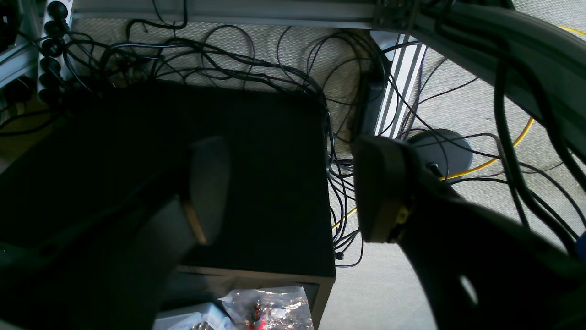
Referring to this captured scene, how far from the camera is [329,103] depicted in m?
0.62

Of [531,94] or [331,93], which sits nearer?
[531,94]

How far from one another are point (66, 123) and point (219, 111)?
264 millimetres

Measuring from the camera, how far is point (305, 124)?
502 millimetres

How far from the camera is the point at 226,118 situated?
19.44 inches

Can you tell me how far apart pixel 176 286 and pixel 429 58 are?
640mm

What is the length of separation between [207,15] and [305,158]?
1.184ft

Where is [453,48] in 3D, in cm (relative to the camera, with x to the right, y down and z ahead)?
(19.2, -14.7, 30.5)

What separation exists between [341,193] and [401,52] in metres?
0.38

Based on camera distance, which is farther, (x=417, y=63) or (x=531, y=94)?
(x=417, y=63)

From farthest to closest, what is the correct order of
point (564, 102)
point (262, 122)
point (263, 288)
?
point (262, 122), point (263, 288), point (564, 102)

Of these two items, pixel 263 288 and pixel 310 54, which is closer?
pixel 263 288

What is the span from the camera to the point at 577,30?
0.55 m

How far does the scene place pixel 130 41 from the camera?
0.57m

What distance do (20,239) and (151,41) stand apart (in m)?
0.49

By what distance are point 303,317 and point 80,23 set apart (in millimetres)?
754

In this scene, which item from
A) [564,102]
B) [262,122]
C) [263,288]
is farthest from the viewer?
[262,122]

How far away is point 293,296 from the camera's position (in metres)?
0.27

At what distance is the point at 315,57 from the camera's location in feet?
1.85

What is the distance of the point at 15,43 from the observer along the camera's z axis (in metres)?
0.45

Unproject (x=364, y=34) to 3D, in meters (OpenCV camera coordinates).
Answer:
(0.141, -0.280, 0.523)

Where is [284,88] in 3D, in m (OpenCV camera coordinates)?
(-0.034, -0.195, 0.613)

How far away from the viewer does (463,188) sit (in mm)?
749
